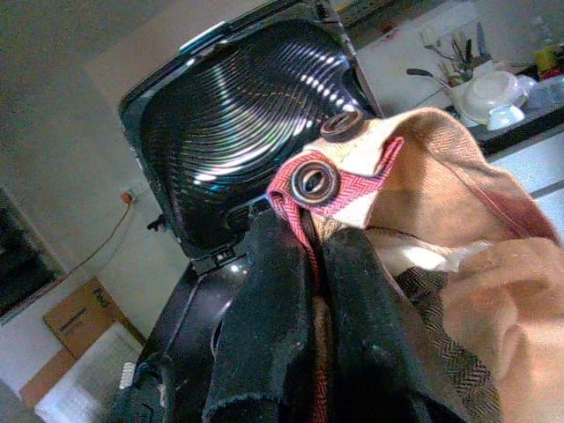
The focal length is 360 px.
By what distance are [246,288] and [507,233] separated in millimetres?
91

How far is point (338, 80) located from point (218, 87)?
0.232 metres

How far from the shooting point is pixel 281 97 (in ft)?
2.253

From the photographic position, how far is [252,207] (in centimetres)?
74.7

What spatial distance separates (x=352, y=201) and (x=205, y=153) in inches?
26.58

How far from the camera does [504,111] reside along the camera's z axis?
1164 millimetres

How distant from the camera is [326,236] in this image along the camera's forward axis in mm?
80

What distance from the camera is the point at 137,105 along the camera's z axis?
72.6cm

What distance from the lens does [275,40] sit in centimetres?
66.3

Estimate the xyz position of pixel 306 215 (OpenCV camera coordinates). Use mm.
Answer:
(5, 2, 81)

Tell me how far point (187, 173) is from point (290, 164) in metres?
0.686

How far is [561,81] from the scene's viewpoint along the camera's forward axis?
1139 millimetres

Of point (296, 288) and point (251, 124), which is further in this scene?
point (251, 124)

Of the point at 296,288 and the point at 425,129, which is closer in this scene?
the point at 296,288

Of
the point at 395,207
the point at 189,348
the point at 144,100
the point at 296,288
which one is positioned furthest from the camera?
the point at 144,100

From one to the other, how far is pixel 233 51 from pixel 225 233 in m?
0.368

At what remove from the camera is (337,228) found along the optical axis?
80 mm

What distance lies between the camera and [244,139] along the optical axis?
70.8 centimetres

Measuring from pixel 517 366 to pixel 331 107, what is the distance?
63.7 cm

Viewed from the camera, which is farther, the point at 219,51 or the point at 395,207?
the point at 219,51

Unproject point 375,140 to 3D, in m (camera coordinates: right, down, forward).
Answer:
(0.022, -0.015, 0.083)

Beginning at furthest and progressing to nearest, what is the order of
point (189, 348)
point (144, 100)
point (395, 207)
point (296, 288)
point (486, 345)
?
1. point (144, 100)
2. point (189, 348)
3. point (395, 207)
4. point (486, 345)
5. point (296, 288)

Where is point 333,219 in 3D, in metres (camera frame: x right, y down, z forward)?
(0.011, 0.003, 0.080)
